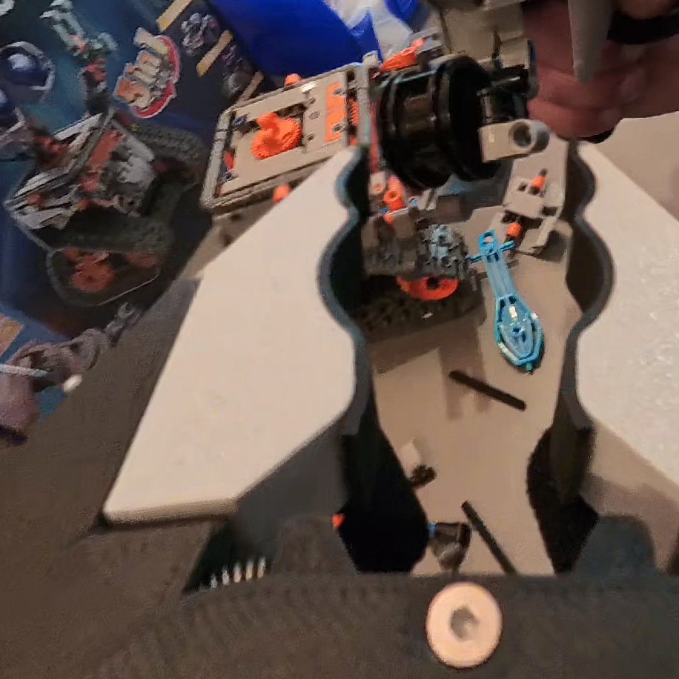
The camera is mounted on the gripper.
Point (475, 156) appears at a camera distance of thirteen centimetres.
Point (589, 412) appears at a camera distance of seven centimetres.
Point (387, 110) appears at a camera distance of thirteen centimetres.
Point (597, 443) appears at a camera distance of seven centimetres.
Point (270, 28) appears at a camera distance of fifty centimetres.
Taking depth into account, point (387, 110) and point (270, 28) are forty-three centimetres apart.
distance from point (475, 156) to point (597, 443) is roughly eight centimetres
